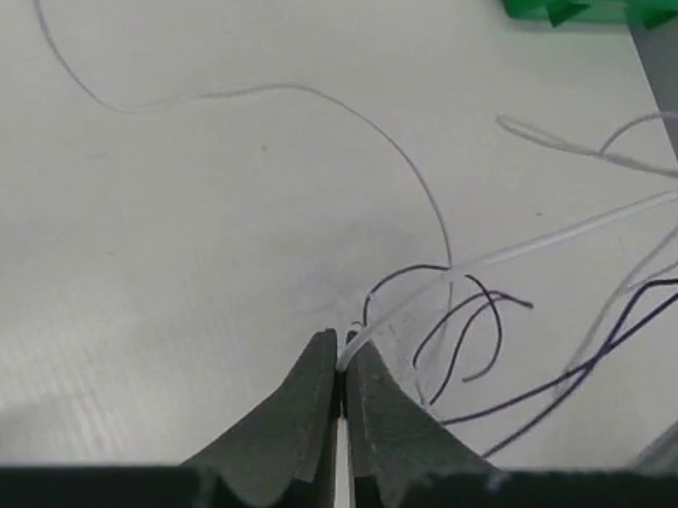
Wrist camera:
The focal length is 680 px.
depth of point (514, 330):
42 centimeters.
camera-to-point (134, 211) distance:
30 centimeters.
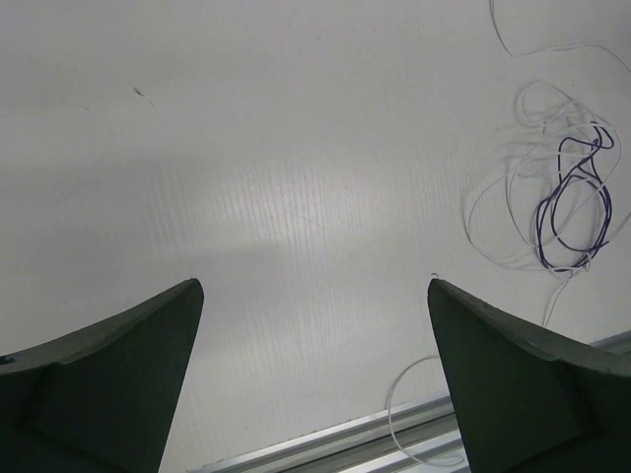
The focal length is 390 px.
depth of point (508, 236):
35 centimeters.
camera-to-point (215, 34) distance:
26 centimeters.
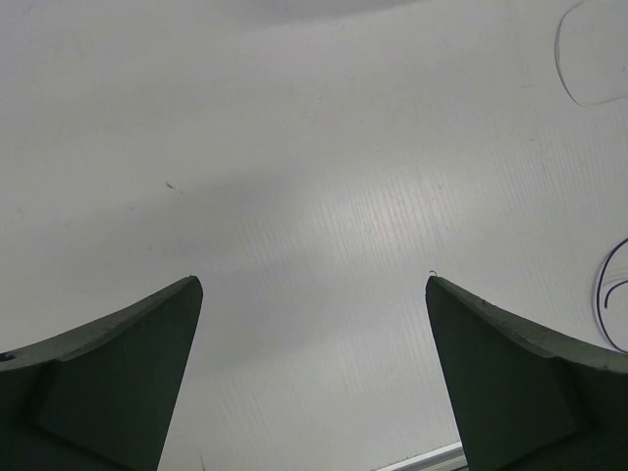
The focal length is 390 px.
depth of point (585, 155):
32 centimeters.
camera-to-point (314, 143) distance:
30 centimeters.
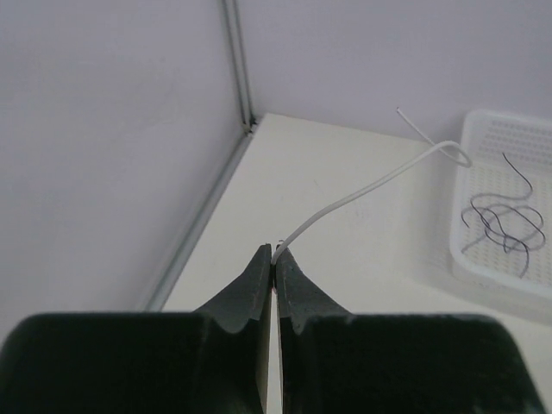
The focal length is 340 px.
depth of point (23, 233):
36 centimeters.
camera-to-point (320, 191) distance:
67 centimeters.
